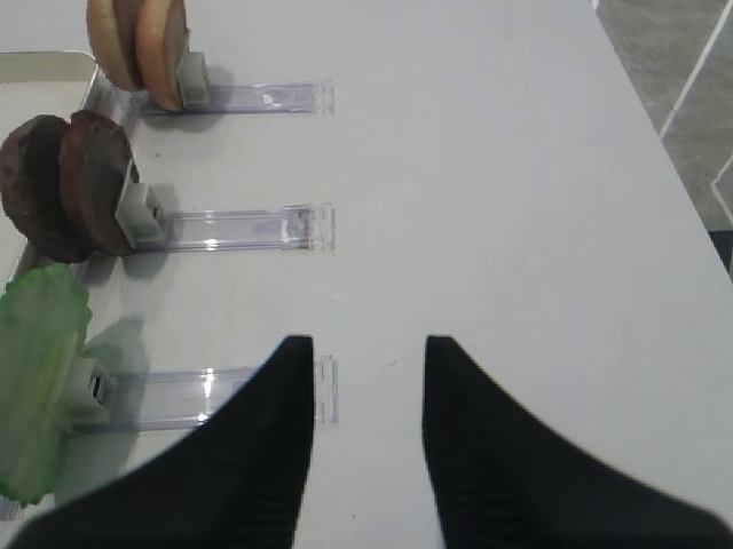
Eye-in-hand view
depth reading for the surface at (x=501, y=423):
0.082 m
viewer distance to the surface at (x=197, y=29):
0.502 m
viewer distance to the surface at (x=213, y=337):
0.324 m
the surface at (x=329, y=381) camera depth:
0.311 m
farthest of the surface at (x=111, y=113) and the surface at (x=246, y=474):
The surface at (x=111, y=113)
the surface at (x=367, y=453) camera distance:
0.290 m
Distance (the surface at (x=367, y=453), the surface at (x=213, y=337)):
0.110 m
